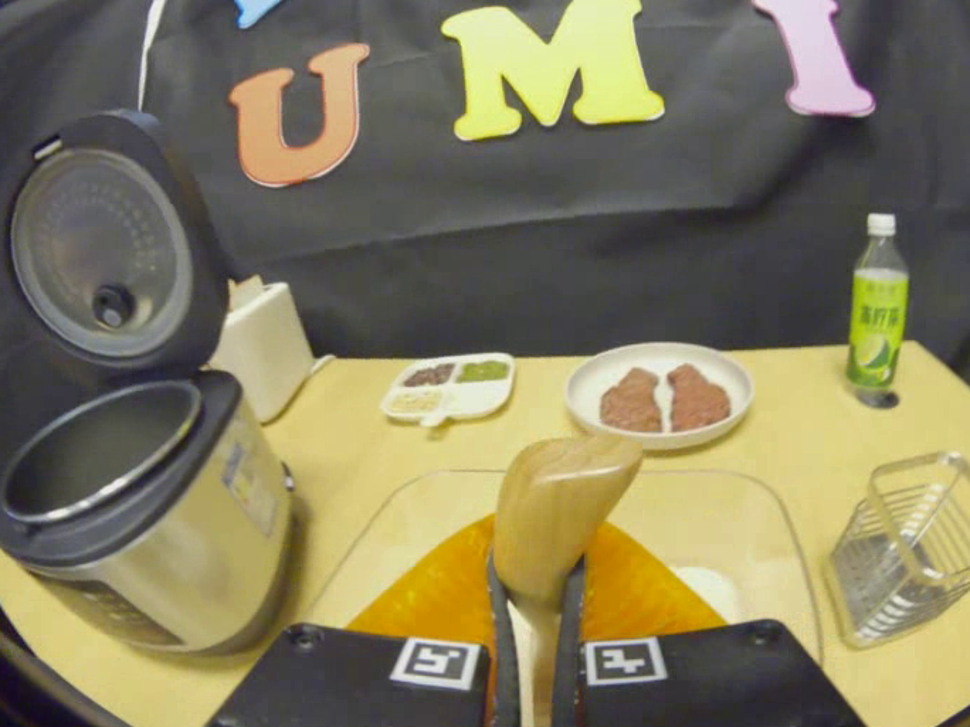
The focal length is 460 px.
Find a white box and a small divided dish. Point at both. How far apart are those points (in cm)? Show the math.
White box: pixel (261, 345), depth ~ 54.5 cm
Small divided dish: pixel (450, 386), depth ~ 58.3 cm
Offset in the image plane ~ 27.1 cm
Depth offset = 58.3 - 54.5 = 3.8 cm
Straight-line distance = sqrt(offset in the image plane**2 + depth offset**2) = sqrt(27.1**2 + 3.8**2) = 27.4 cm
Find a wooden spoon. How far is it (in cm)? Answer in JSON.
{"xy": [560, 496], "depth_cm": 9.7}
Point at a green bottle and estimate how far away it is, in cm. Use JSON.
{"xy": [875, 306], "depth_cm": 38.6}
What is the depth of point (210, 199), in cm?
66.0
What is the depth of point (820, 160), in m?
0.604
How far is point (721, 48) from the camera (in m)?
0.573
